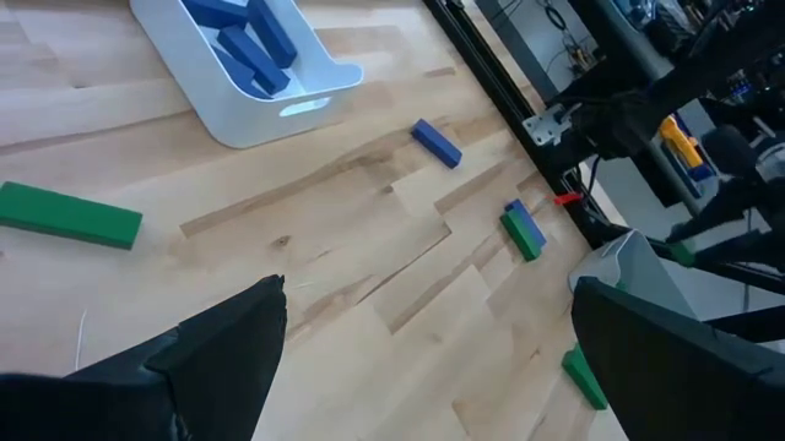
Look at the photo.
**If a robot misplaced the blue block located at [426, 135] onto the green block located at [44, 212]'s location, which direction in the image fixes it, right or left?**
Right

**If the white bin located at [247, 121] swapped spots with whatever lies at the centre of the frame, would the centre item head right or left?**
Left

**In the camera image, the green block located at [44, 212] is absent from which side of the blue block located at [426, 135]: right or left?**
Right

**To push the white bin located at [247, 121] out of the shot without it ever being centred, should the camera turn right or left?**
Right

